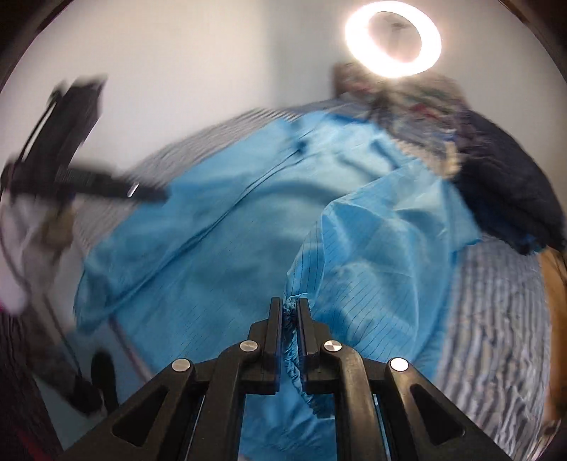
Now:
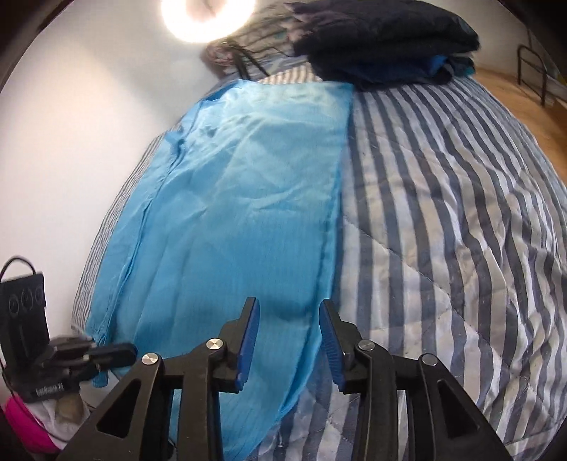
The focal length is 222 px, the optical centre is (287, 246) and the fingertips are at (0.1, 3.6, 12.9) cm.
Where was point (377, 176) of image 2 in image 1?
[469, 310]
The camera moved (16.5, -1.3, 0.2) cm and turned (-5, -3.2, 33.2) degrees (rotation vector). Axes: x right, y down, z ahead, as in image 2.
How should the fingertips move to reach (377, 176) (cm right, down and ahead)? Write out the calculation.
In image 1: (469, 310)
Lens distortion: too large to triangulate
Depth ≈ 19.3 cm
Right of the camera ≈ 8.7 cm
Down from the camera ≈ -6.7 cm
From the fingertips = (right, down, depth) - fingertips = (8.7, -6.7, 19.3) - (0.1, 3.6, 12.9) = (8.6, -10.3, 6.4) cm
Between the fingers? no
